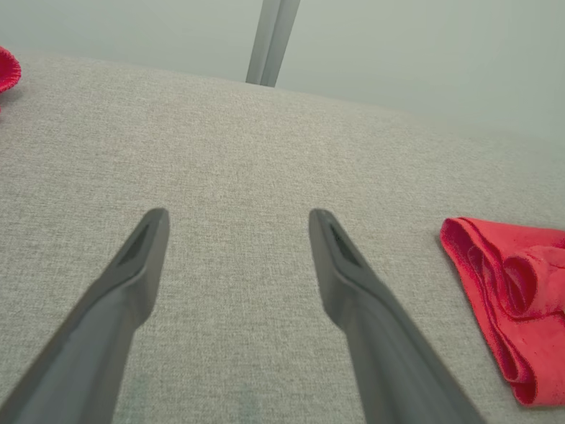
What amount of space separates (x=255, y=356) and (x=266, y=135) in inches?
7.67

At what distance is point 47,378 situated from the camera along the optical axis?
0.183ft

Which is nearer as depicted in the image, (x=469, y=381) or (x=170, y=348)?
(x=170, y=348)

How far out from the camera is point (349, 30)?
72.5cm

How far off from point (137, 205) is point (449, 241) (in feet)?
0.685

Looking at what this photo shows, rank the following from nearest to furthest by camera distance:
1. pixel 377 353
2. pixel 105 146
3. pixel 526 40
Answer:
pixel 377 353
pixel 105 146
pixel 526 40

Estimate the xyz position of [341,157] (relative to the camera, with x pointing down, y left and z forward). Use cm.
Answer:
(-4.7, -5.0, 31.4)

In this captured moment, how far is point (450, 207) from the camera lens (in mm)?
306

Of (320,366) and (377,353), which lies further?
(320,366)

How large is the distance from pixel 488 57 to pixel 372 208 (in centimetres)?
77.2

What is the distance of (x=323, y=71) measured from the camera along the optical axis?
30.49 inches

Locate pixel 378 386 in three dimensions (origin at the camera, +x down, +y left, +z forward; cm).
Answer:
(3.3, -1.8, 7.1)

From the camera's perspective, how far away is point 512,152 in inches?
17.74

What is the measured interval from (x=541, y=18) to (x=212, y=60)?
2.323ft

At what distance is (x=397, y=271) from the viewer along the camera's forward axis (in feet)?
0.764

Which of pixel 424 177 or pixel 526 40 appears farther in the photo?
pixel 526 40

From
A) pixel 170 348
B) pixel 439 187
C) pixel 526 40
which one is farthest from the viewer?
pixel 526 40

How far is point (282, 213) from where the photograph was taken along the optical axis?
0.238m

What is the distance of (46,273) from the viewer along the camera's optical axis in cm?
15.6

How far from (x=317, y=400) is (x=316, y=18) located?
70.4 cm

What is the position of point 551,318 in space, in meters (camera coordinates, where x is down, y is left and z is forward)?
(0.062, -0.157, 0.228)

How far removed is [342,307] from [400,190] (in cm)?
23.0

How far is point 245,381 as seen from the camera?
0.157m
